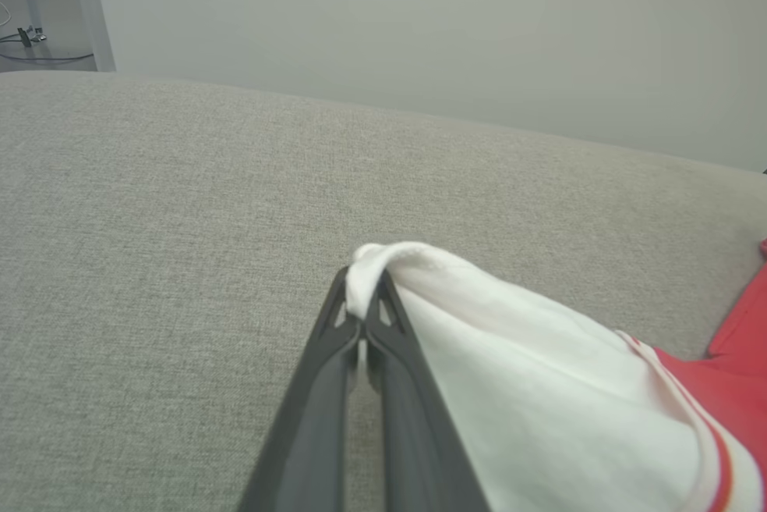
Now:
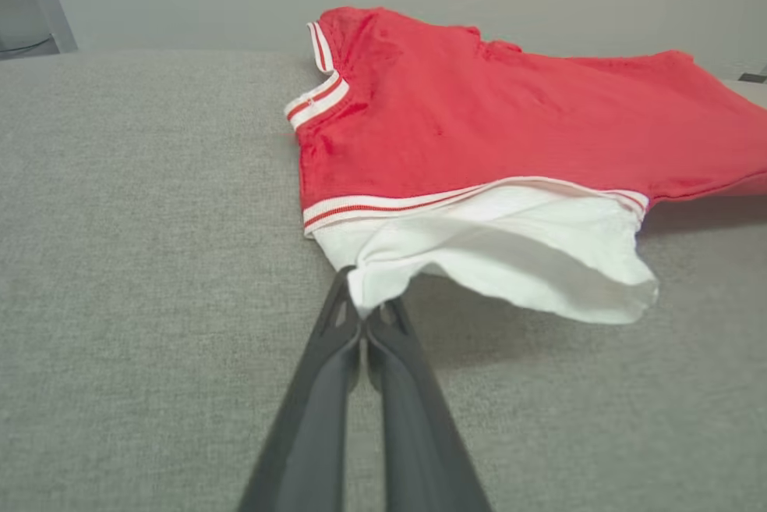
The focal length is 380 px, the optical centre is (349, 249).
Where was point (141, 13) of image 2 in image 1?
[181, 43]
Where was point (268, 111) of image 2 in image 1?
[286, 155]
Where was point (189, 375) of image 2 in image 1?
[147, 445]
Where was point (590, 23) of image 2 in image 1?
[619, 102]
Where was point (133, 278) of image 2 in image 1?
[110, 319]
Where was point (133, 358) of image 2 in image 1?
[89, 415]
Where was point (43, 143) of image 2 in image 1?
[51, 159]
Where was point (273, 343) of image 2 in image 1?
[249, 419]
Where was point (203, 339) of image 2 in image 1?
[171, 403]
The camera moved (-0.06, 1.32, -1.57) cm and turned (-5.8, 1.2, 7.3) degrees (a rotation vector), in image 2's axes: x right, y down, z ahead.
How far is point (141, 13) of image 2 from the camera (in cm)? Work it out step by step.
Same point in image 1: (181, 43)
Lens distortion: small
Without the rotation = (181, 43) rotated by (5.8, -1.2, -7.3) degrees = (132, 14)
Parallax in x = 132 - 141 = -9 px, too small to triangulate
Depth by eye: about 52.0 cm
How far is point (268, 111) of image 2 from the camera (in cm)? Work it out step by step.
Same point in image 1: (286, 155)
Lens distortion: small
Without the rotation = (286, 155) rotated by (5.8, -1.2, -7.3) degrees = (261, 122)
Parallax in y = 122 - 111 = 11 px
Pixels from centre = 122 - 249 = -127 px
Depth = (focal length * move down - pixels from centre * move ahead) / parallax = (380 * 1.32 - (-127) * (-1.57)) / 11 = (501.6 - 199.39) / 11 = 302.21 / 11 = 27.5 cm
